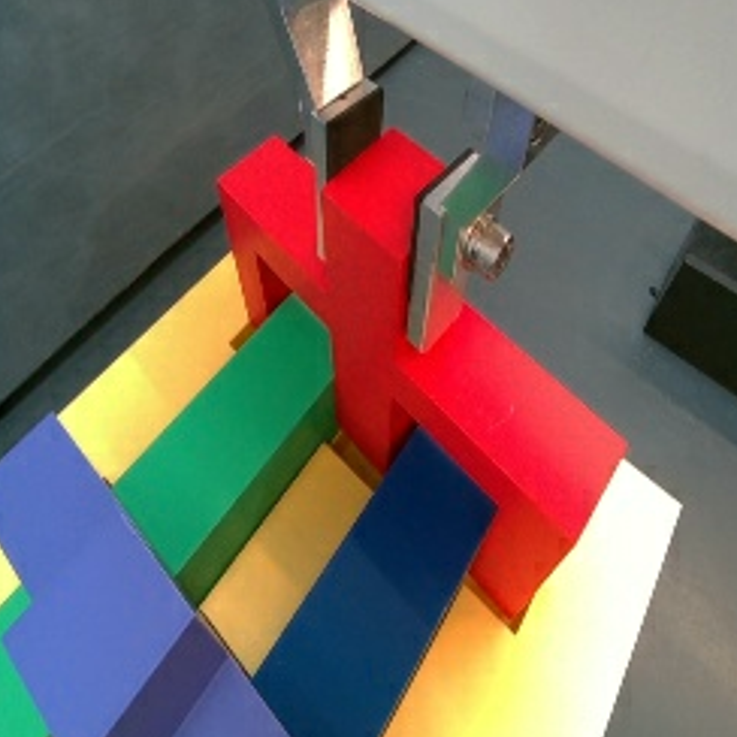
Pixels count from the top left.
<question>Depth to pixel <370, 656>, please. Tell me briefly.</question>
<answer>Its depth is about 140 millimetres.</answer>
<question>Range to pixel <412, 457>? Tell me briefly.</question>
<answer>Roughly 169 millimetres.</answer>
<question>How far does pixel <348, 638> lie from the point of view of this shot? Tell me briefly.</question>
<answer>Depth: 142 millimetres.</answer>
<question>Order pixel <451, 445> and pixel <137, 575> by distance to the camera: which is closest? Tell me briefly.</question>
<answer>Pixel <137, 575> is closest.</answer>
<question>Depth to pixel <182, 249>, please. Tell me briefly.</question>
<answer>Estimated at 331 millimetres.</answer>
